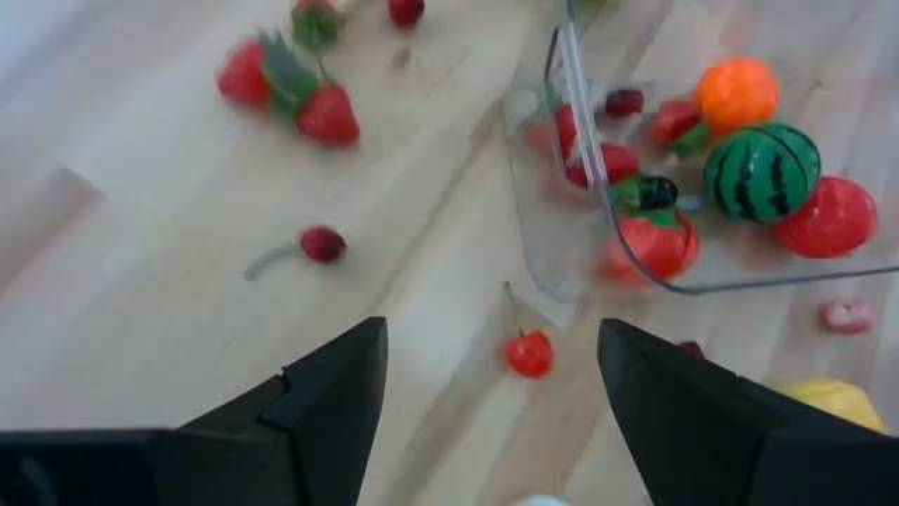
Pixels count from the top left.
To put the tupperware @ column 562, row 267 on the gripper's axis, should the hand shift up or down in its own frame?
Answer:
In the tool frame, pointing straight at the tupperware @ column 562, row 267 requires the gripper to move down.
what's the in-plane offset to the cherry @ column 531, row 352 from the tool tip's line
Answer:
In its own frame, the gripper should go toward the cherry @ column 531, row 352 by 31mm right and 75mm down.
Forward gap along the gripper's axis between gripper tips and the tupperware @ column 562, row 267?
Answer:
The approach depth from the fingertips to the tupperware @ column 562, row 267 is about 161mm.
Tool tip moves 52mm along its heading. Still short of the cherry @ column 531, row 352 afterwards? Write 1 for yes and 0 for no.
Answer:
1
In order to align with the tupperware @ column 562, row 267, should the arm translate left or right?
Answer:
From the hand's current position, the tupperware @ column 562, row 267 is to the right.
